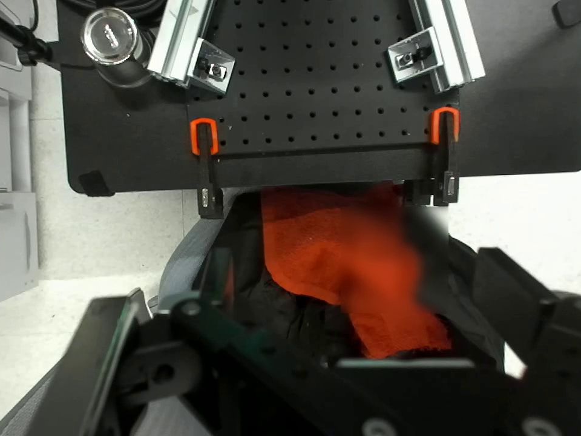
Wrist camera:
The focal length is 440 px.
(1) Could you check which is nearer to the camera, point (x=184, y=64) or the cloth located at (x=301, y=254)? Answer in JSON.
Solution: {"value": "point (x=184, y=64)"}
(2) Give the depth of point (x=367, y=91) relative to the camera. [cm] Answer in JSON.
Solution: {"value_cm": 50.7}
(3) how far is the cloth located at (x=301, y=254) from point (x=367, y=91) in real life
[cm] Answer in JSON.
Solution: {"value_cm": 21.0}
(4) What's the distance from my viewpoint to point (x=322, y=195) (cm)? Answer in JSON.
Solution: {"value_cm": 67.3}
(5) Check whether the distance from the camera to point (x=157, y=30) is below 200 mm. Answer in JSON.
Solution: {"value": false}
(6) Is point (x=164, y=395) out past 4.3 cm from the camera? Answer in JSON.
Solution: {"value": true}
